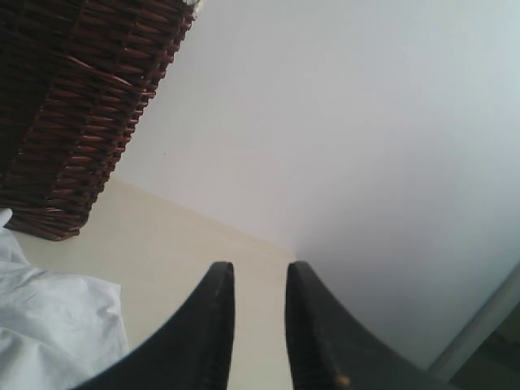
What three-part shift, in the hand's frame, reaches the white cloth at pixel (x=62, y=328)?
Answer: 17.6 centimeters left; 17.9 centimeters down; 19.6 centimeters forward
